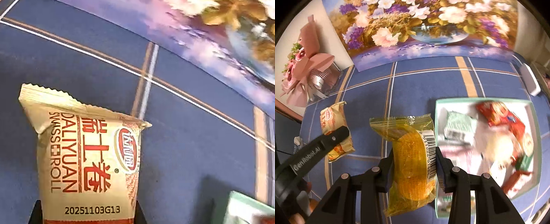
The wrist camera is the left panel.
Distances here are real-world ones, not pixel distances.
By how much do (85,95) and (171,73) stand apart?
0.430ft

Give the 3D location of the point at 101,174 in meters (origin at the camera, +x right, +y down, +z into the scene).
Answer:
(-0.013, 0.024, 0.094)

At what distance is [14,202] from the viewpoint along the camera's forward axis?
0.600 feet

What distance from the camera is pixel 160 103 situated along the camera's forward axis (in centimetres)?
30.4

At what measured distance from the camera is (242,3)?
11.54 inches

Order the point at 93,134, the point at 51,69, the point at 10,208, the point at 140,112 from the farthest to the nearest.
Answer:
1. the point at 140,112
2. the point at 51,69
3. the point at 10,208
4. the point at 93,134

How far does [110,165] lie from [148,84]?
223 millimetres

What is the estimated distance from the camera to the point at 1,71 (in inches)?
9.27

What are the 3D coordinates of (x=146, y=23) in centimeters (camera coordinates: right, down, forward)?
(1.6, -12.1, 33.4)

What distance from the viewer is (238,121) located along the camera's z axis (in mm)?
359

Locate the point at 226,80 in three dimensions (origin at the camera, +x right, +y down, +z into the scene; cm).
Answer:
(13.9, -5.1, 37.8)

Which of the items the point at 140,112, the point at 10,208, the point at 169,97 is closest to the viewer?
the point at 10,208

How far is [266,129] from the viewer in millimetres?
389

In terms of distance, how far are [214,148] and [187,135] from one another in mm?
44

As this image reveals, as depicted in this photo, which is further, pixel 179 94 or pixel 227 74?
pixel 227 74

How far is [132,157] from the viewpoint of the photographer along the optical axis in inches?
4.00

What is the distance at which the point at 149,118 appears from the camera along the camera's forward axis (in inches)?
11.25

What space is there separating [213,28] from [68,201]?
12.17 inches

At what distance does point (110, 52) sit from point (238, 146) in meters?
0.212

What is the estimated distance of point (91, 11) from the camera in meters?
0.330

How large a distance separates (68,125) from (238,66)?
1.076 feet

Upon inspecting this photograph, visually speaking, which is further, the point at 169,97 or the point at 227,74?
the point at 227,74

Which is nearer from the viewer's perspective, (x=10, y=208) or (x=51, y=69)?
(x=10, y=208)
